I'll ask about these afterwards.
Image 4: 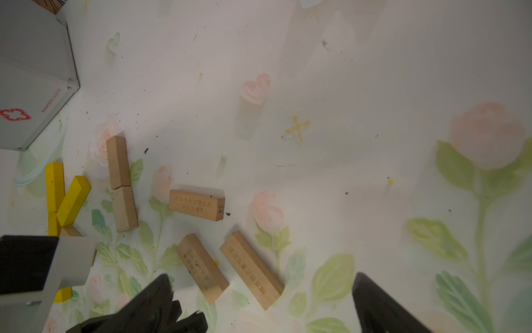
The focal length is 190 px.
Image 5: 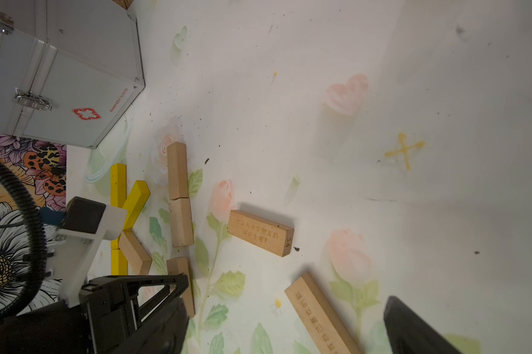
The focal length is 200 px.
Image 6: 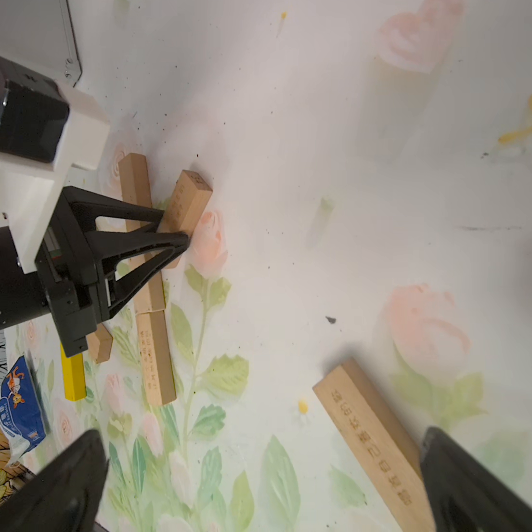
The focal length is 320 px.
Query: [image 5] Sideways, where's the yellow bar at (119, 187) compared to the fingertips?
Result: Roughly 31.5 centimetres to the left for the yellow bar at (119, 187).
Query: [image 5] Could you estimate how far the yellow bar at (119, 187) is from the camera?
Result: Depth: 38.3 centimetres.
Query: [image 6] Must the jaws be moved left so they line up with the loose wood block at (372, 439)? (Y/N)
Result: N
